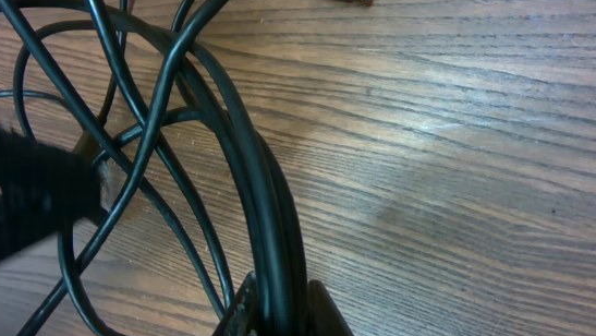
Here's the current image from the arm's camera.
> Is the separation between point (x=185, y=44) and the camera under 0.06 meters? (Y/N)
N
> Point (x=277, y=277) or point (x=391, y=168): which one is farther away from the camera?
point (x=391, y=168)
> Which is farther away in this picture, point (x=8, y=270) or point (x=180, y=204)?
point (x=8, y=270)
> i need the depth for point (x=318, y=123)
Roughly is fine.
about 0.20 meters
> How far back from the lens is point (x=214, y=172)? Roughly is fine.
about 0.23 meters
> How far from point (x=277, y=277) is point (x=185, y=44)? Roughly is fine.
about 0.07 meters
